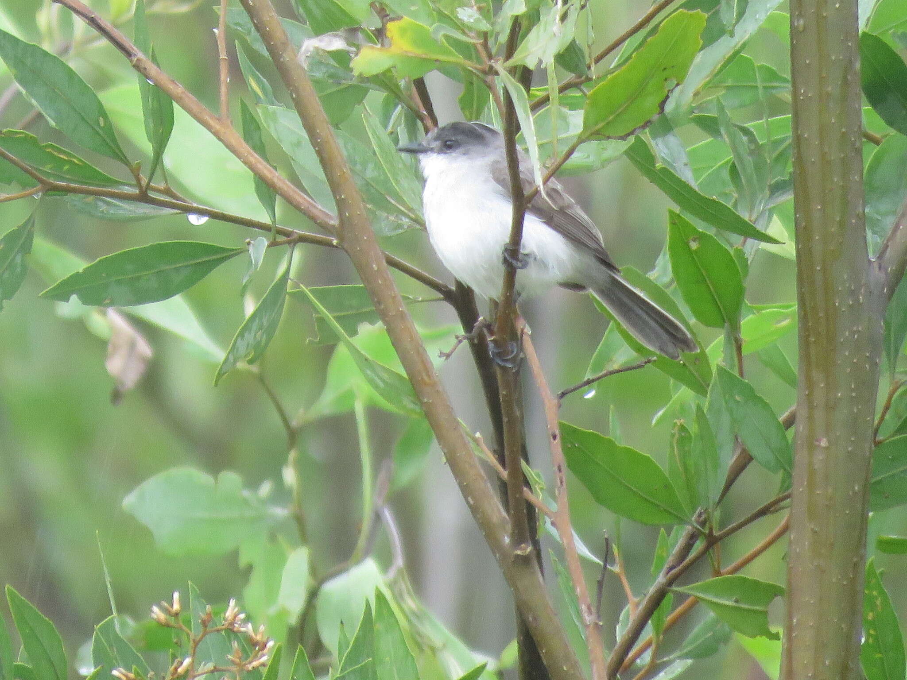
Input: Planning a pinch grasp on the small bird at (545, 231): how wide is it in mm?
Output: 51
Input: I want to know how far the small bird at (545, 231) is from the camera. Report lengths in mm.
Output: 611
